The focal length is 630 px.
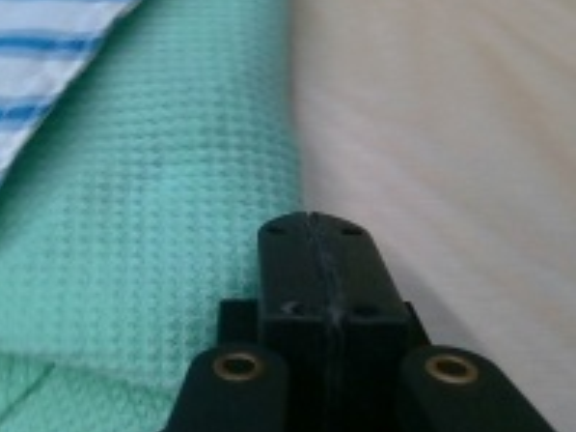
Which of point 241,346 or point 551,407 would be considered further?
point 551,407

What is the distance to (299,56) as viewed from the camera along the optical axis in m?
0.145

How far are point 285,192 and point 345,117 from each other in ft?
0.143

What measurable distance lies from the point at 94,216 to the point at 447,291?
0.064 m

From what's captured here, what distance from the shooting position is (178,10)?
11.8 centimetres

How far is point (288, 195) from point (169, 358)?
31mm

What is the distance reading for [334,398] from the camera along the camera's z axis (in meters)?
0.074

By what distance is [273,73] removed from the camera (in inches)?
4.71

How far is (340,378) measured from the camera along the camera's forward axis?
2.90 inches

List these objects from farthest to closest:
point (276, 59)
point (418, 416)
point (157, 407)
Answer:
1. point (276, 59)
2. point (157, 407)
3. point (418, 416)

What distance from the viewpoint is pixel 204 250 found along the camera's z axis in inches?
3.58

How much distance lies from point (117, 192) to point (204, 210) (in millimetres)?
14

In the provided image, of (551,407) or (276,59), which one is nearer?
(551,407)

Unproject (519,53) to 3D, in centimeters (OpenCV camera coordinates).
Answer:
(5.0, -3.5, 14.0)

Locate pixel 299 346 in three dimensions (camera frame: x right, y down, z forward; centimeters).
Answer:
(0.1, 1.5, 7.3)

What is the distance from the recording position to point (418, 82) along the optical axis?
13.9cm

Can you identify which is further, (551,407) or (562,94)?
(562,94)

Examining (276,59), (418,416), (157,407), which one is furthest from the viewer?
(276,59)

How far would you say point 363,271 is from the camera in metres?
0.082

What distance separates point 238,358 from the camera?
2.72 inches

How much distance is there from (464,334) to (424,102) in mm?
51

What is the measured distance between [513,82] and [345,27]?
0.039 m

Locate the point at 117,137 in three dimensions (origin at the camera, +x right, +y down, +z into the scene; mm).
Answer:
(-27, -12, 97)
